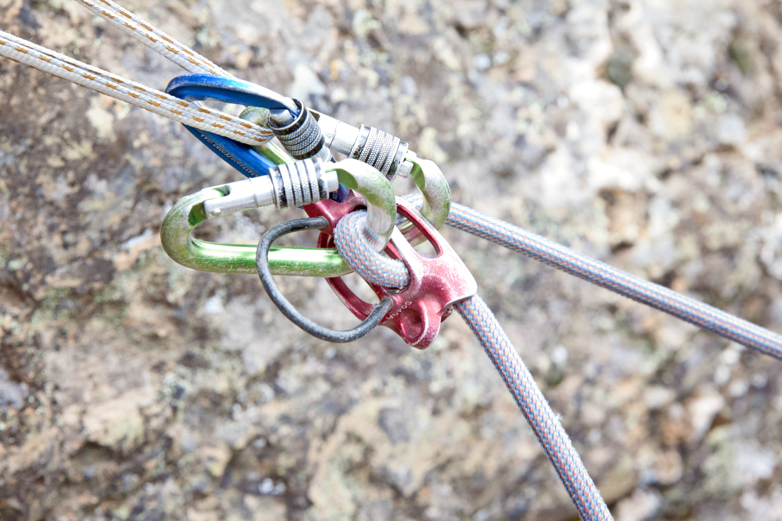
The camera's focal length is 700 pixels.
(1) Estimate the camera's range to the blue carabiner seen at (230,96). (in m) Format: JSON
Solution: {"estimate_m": 0.305}
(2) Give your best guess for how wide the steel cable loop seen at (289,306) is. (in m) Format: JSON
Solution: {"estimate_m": 0.043}
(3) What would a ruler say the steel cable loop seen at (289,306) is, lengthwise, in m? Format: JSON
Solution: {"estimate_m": 0.061}
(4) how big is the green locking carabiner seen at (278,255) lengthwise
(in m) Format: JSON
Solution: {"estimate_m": 0.105}
